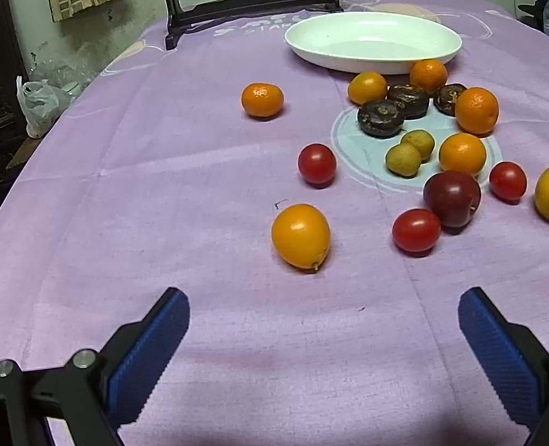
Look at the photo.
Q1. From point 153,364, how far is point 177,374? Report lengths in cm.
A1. Best guess: 8.8 cm.

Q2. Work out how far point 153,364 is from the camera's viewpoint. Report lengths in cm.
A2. Its depth is about 8.7 cm.

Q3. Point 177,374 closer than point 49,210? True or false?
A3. True.

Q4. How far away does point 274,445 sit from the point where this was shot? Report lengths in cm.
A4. 13.0 cm, roughly.

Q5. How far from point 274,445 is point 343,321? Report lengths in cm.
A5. Straight line: 7.6 cm.

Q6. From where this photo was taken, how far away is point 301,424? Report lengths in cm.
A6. The depth is 13.6 cm.

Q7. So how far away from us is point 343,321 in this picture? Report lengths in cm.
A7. Roughly 17.1 cm.

